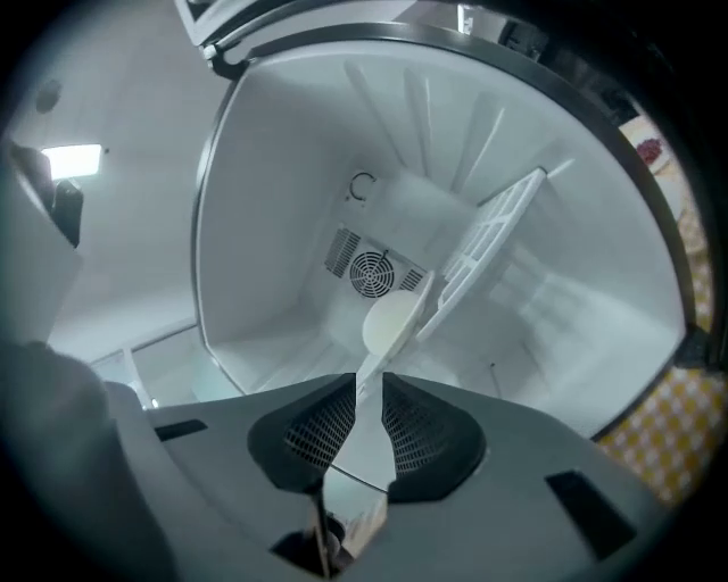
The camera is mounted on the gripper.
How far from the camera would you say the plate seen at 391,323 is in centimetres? About 16.9 cm.
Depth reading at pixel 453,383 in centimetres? About 29.6 cm.
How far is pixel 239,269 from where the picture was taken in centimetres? About 21.2 cm.
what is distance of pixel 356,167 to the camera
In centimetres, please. About 25.4 cm.
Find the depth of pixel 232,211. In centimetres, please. About 15.7 cm.
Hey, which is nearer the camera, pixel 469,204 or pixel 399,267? Pixel 469,204.
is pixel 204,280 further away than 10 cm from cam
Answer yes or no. Yes.
